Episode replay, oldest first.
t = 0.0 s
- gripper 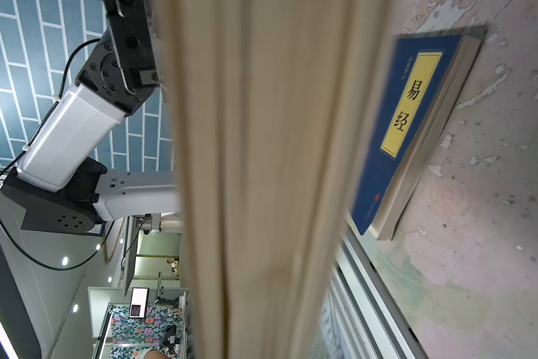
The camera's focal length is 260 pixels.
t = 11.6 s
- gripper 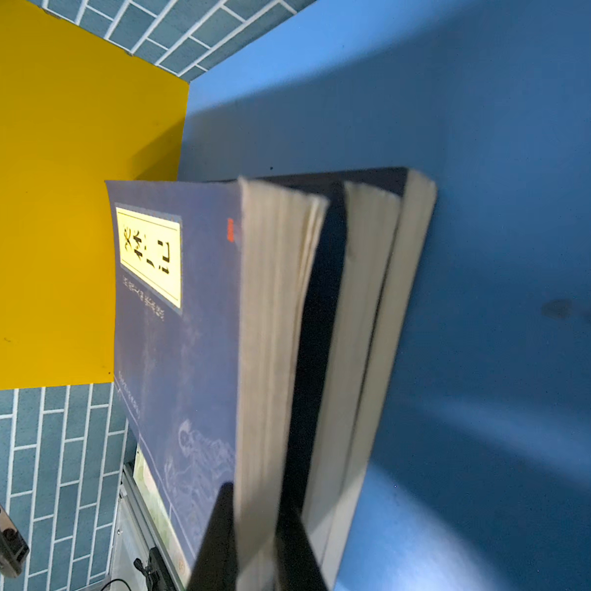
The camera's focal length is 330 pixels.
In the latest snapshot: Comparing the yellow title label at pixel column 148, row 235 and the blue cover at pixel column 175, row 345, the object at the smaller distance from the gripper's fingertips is the blue cover.
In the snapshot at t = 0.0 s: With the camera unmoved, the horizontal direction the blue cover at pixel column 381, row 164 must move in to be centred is left.
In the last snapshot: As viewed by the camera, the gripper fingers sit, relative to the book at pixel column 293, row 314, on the left.
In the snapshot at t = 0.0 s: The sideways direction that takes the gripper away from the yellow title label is left.
